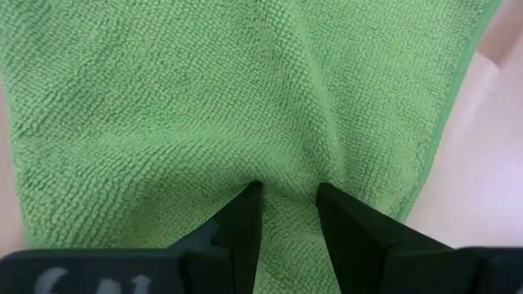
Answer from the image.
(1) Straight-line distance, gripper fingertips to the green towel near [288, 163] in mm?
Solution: 13 mm
